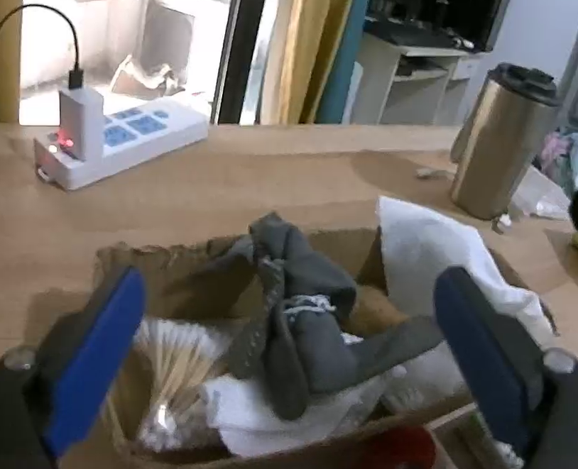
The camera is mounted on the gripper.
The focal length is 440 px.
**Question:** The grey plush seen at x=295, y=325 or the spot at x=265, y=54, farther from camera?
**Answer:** The spot at x=265, y=54

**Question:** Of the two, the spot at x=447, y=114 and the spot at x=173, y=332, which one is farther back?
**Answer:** The spot at x=447, y=114

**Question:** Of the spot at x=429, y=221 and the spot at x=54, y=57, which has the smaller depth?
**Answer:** The spot at x=429, y=221

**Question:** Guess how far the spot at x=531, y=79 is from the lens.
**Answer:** ~378mm

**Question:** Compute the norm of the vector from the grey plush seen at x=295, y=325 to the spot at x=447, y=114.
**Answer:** ~1971mm

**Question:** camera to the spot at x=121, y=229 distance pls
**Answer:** ~336mm

